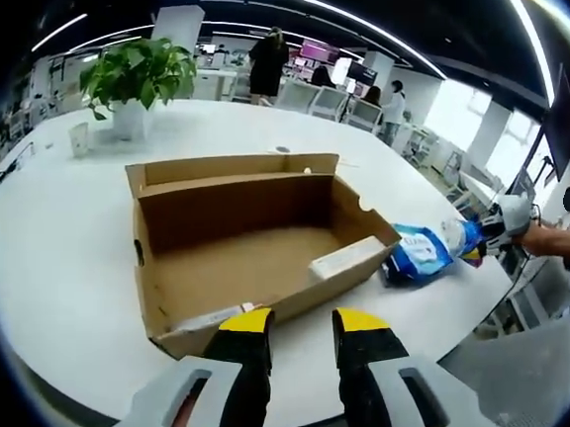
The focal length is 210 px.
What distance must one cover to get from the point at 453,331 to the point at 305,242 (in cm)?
30.7

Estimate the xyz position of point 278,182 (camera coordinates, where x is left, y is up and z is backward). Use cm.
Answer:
(0.9, 4.2, -28.2)

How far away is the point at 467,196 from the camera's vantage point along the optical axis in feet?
5.130

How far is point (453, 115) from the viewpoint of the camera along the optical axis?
11.454 ft

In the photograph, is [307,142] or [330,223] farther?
[307,142]

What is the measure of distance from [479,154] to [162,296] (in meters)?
5.342

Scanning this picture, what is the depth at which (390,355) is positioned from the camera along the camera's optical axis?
0.059 m

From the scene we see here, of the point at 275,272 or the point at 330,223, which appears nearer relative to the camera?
the point at 275,272

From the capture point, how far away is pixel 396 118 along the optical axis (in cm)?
312.3

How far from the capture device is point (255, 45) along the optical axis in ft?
6.819

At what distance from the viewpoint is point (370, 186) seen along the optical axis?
542 mm

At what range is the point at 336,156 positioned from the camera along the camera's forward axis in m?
0.334

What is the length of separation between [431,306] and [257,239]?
310 mm

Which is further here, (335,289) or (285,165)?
(285,165)

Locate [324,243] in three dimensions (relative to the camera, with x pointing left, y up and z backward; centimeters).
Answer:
(-6.2, -4.8, -32.5)

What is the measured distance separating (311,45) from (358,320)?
3.711 metres

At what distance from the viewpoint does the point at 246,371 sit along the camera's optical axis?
2.26 inches

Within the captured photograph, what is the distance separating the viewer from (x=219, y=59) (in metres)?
4.020

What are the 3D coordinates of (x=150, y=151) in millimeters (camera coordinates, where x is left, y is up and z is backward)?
(339, 154, -430)

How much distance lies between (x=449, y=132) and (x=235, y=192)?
18.559 feet

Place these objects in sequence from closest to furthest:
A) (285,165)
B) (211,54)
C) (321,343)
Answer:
(321,343)
(285,165)
(211,54)

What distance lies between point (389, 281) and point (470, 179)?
2.176 meters

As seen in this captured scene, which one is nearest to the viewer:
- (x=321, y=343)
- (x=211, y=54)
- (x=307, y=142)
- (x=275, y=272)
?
(x=321, y=343)
